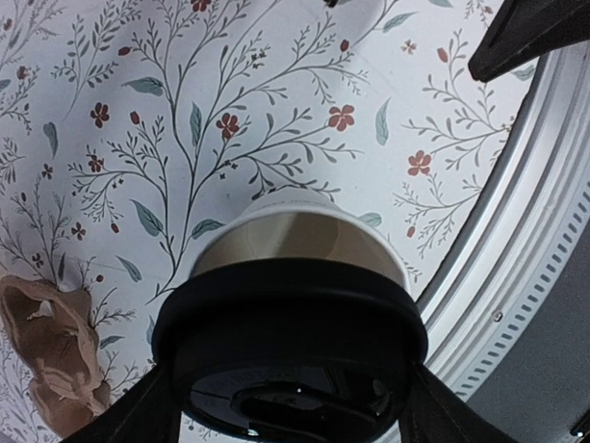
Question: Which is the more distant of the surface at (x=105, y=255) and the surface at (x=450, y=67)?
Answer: Out of the surface at (x=105, y=255) and the surface at (x=450, y=67), the one further from the camera is the surface at (x=105, y=255).

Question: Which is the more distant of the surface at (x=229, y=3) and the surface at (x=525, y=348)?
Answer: Out of the surface at (x=229, y=3) and the surface at (x=525, y=348), the one further from the camera is the surface at (x=525, y=348).

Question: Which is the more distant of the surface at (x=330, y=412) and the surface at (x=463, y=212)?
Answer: Out of the surface at (x=330, y=412) and the surface at (x=463, y=212), the one further from the camera is the surface at (x=463, y=212).

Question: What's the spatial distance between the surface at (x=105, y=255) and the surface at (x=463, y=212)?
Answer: The estimated distance from the surface at (x=463, y=212) to the surface at (x=105, y=255) is 27.7 centimetres.

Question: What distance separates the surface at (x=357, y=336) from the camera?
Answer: The estimated depth of the surface at (x=357, y=336) from the camera is 7.1 centimetres.

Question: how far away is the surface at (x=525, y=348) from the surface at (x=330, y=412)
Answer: The segment joining the surface at (x=330, y=412) and the surface at (x=525, y=348) has a length of 30.1 centimetres.

